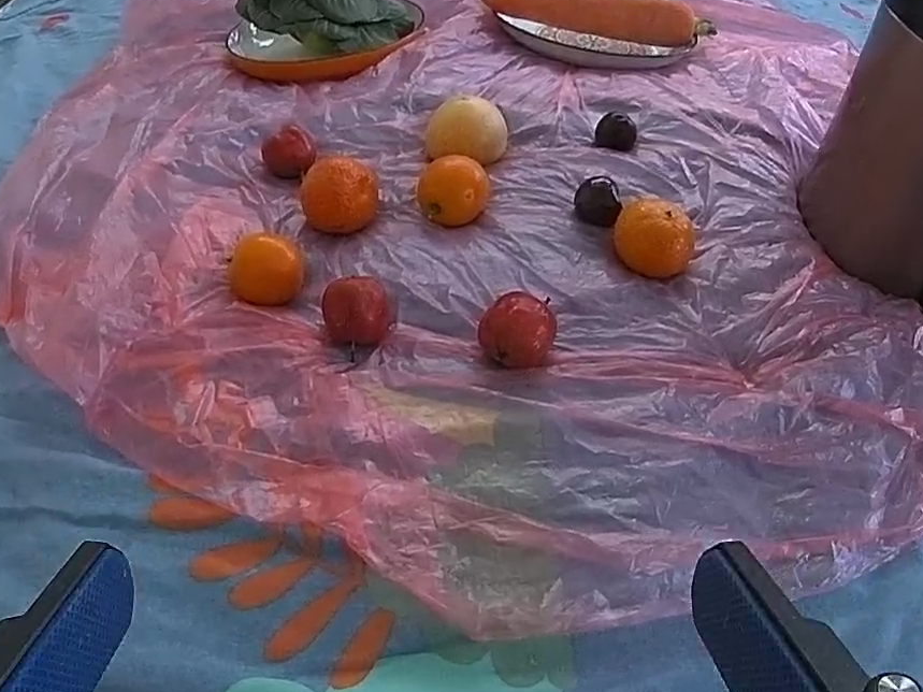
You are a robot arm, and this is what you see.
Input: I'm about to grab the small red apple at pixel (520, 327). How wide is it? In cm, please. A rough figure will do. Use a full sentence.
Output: Measured across, the small red apple at pixel (520, 327) comes to 3 cm.
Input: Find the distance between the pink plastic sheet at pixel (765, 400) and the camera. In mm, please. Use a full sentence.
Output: The depth of the pink plastic sheet at pixel (765, 400) is 277 mm.
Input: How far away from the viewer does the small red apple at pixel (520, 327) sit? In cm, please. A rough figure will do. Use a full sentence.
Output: The small red apple at pixel (520, 327) appears at a camera distance of 29 cm.
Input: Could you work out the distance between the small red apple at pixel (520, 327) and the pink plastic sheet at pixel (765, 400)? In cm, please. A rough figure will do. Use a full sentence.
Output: The 3D distance between the small red apple at pixel (520, 327) and the pink plastic sheet at pixel (765, 400) comes to 12 cm.
